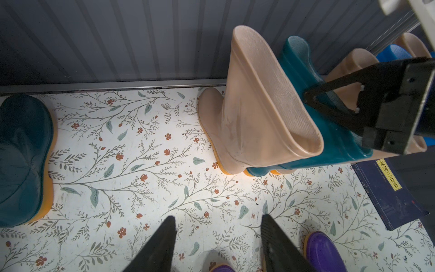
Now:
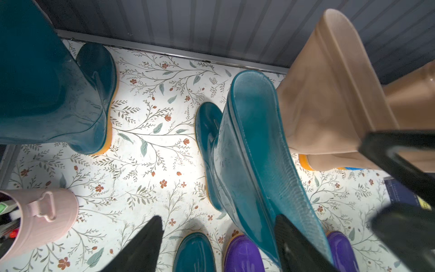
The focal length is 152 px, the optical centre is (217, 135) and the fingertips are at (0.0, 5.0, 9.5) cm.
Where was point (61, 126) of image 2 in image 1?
out of view
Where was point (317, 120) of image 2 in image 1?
[254, 134]
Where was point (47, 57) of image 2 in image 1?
out of view
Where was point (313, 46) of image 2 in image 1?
[233, 64]
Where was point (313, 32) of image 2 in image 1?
[232, 51]
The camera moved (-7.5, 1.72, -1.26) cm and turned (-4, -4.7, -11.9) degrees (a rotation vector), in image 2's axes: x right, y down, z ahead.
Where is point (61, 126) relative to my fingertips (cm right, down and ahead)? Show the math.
In image 1: out of view, so can't triangulate
Estimated depth ≈ 20.4 cm
Right of the camera = (x − centre x) × depth ÷ focal length = (61 − 217) × 20.4 ÷ 152 = -20.9 cm
Down from the camera = (y − centre y) × depth ÷ focal length = (126 − 135) × 20.4 ÷ 152 = -1.2 cm
Offset = (right, down, depth) − fingertips = (-20.9, -1.2, 20.4) − (0.0, 5.0, 9.5) = (-20.9, -6.2, 10.9) cm
Would the fingertips close on that exact spot? no
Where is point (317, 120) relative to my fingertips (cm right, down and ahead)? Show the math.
In image 1: (254, 134)
Lens distortion: small
Without the rotation = (254, 134) rotated by (4, 4.7, 11.9) degrees = (268, 132)
Shift in x = 268 − 317 = -49 px
Pixels from centre = 268 − 217 = 51 px
Depth = (focal length × move right − pixels from centre × move ahead) ÷ shift = (152 × (-7.5) − 51 × (-1.26)) ÷ (-49) = (-1140 − (-64.26)) ÷ (-49) = -1075.74 ÷ (-49) = 22.0 cm
Right of the camera ≈ 14.6 cm
Down from the camera ≈ -2.0 cm
Offset = (right, down, depth) − fingertips = (14.6, -2.0, 22.0) − (0.0, 5.0, 9.5) = (14.6, -7.0, 12.5) cm
Would the fingertips close on that exact spot? no
